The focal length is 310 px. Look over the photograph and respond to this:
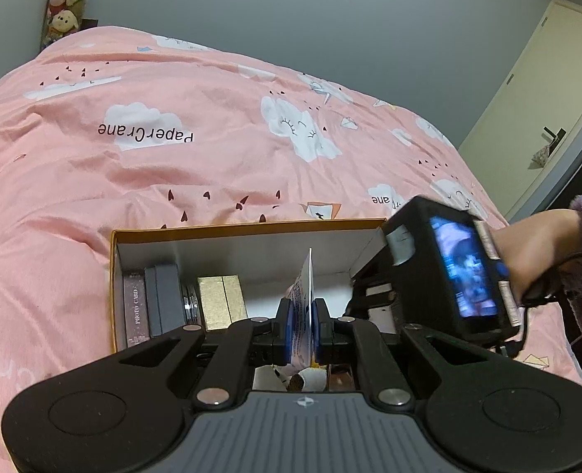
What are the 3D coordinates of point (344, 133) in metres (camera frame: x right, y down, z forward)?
(0.155, -0.304, 0.866)

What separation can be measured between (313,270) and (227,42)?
1.824 m

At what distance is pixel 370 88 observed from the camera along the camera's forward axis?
6.534ft

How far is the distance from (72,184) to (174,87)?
305mm

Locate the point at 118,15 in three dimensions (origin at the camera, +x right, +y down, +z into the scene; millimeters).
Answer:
(-1109, -1376, 1336)

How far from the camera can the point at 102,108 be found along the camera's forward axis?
427mm

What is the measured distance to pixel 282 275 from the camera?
1.265 feet

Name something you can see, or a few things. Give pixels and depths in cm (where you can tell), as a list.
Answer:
- photo card box [137,308]: 26.0 cm
- gold box [222,302]: 29.6 cm
- grey box [167,300]: 26.1 cm
- orange-rimmed box [241,228]: 29.0 cm
- white tube [305,283]
- pink bedcover [179,164]: 44.1 cm

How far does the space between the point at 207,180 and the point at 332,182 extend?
284 mm

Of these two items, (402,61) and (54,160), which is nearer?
(54,160)

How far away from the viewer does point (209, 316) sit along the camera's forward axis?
28.1cm

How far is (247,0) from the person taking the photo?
146.7cm

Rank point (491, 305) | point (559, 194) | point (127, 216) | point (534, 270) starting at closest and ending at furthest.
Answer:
1. point (491, 305)
2. point (534, 270)
3. point (127, 216)
4. point (559, 194)

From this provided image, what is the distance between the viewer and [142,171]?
40.6cm

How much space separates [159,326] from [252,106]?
533mm

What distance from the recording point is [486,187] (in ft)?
6.870

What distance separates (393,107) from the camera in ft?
4.178
